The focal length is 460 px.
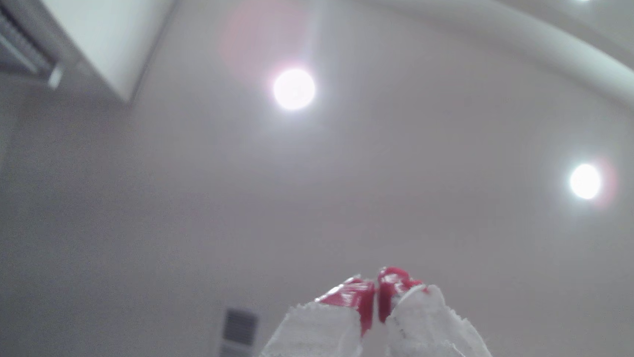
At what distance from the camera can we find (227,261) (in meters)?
0.874

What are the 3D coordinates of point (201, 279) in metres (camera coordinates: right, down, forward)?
(-0.231, 0.199, 0.863)

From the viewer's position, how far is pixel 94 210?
0.870 meters

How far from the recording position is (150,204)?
882 mm

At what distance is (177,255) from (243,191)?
188mm

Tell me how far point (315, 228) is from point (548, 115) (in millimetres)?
625

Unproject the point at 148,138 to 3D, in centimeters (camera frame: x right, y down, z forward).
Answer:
(-35.7, -8.7, 90.5)

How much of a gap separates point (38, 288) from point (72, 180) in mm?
274

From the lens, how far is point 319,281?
34.58 inches

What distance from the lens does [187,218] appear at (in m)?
0.883

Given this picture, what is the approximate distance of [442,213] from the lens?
3.020 feet

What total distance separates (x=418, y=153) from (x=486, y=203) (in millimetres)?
186

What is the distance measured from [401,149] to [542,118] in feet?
1.235

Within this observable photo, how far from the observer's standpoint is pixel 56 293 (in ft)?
2.728

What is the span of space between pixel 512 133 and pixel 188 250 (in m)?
0.753

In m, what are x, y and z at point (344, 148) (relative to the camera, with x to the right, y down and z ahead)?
(0.055, -0.062, 0.929)

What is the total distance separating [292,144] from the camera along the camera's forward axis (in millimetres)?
923

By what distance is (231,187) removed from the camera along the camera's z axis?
0.900m
